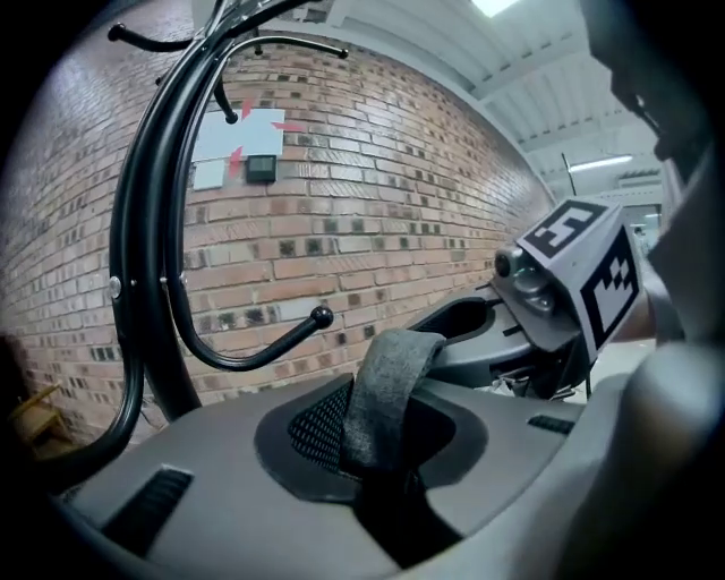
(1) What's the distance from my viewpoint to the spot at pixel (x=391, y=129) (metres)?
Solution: 0.574 metres.
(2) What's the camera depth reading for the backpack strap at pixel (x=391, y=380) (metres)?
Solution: 0.086 metres.
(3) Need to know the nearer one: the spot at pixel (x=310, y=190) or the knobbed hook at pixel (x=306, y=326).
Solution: The knobbed hook at pixel (x=306, y=326).
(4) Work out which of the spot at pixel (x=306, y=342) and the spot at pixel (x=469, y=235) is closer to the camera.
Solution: The spot at pixel (x=306, y=342).
